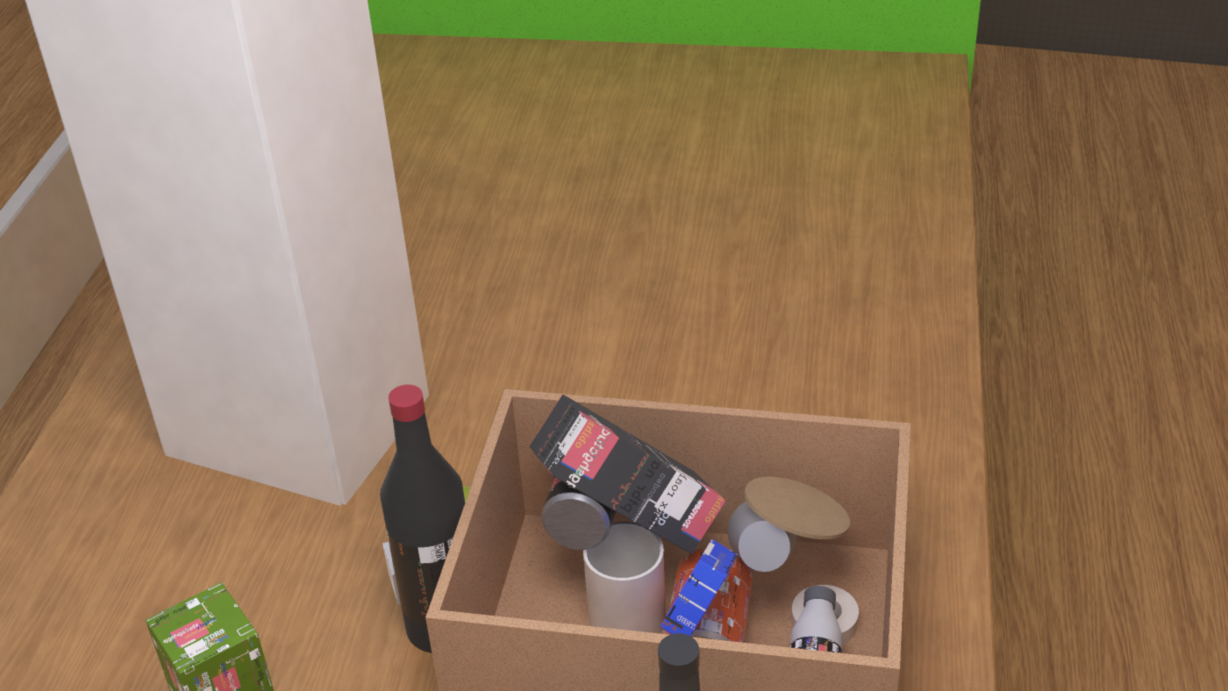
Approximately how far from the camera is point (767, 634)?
1527mm

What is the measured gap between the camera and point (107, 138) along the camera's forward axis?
1.48 metres

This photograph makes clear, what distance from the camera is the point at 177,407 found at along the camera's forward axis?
1701 millimetres

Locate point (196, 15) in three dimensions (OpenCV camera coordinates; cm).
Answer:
(-35.6, -28.2, 134.0)

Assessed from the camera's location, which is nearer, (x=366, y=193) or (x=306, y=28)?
(x=306, y=28)

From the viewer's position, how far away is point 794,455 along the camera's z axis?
1.54m

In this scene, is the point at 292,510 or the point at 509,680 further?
the point at 292,510

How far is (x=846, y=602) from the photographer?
1.53 metres

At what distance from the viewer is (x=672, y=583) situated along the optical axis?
1583 millimetres

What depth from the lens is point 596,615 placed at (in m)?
1.51

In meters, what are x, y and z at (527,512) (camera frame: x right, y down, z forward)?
(-0.092, 0.177, 1.664)

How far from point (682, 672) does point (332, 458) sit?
25.05 inches

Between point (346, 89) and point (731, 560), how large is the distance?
57.8cm

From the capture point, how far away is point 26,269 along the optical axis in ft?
9.44

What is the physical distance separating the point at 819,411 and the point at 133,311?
0.75 metres

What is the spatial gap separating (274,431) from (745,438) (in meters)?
0.50

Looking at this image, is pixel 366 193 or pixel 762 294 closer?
pixel 366 193

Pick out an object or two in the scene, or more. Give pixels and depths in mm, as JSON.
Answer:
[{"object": "coaster", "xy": [796, 508], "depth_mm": 1474}, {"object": "bottle", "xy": [418, 510], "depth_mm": 1409}]
